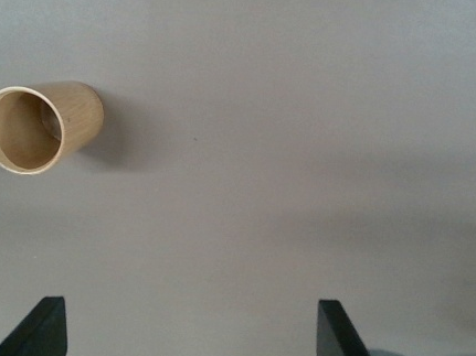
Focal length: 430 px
Getting the TCP in line with the tan cup near 39,126 takes twenty centimetres to the left and five centimetres up.
Depth-wise, along the approach, the tan cup near 39,126 lies in front of the fingers by thirty-four centimetres.
